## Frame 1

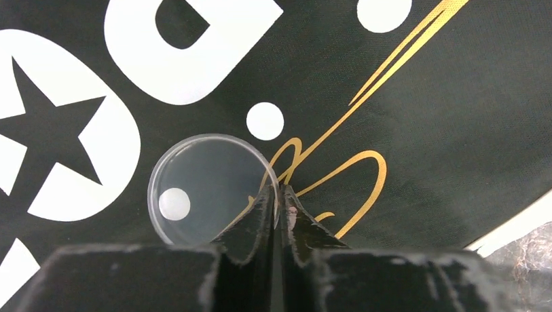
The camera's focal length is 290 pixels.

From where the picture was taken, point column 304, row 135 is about 12.9cm away.
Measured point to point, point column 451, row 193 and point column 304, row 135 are 6.7cm apart.
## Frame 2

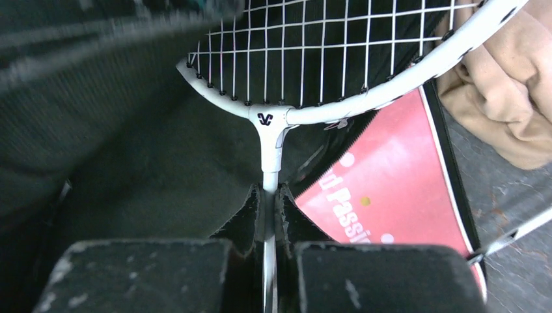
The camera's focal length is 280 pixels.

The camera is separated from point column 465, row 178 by 24.3cm.
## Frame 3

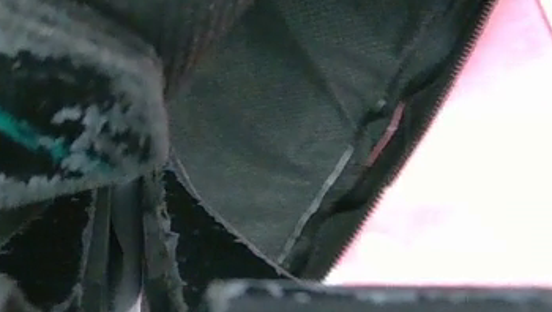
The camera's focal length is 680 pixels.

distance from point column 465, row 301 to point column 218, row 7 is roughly 3.5cm
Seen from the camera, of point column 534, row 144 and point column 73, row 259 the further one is point column 534, row 144.
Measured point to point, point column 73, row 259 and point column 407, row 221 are 14.5cm apart.
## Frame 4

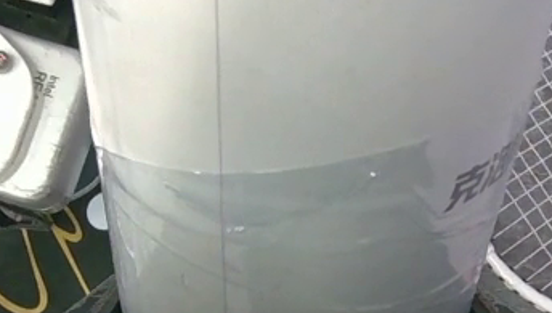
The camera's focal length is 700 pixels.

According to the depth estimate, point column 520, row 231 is 36.1cm from the camera.
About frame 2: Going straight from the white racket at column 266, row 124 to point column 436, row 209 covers 17.5cm.
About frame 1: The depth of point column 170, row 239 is 15.2cm.
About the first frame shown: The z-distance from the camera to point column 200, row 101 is 13.4cm.
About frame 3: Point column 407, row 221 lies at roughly 21.3cm from the camera.
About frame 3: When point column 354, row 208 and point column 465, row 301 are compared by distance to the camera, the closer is point column 465, row 301.
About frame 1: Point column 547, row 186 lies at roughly 11.5cm from the camera.
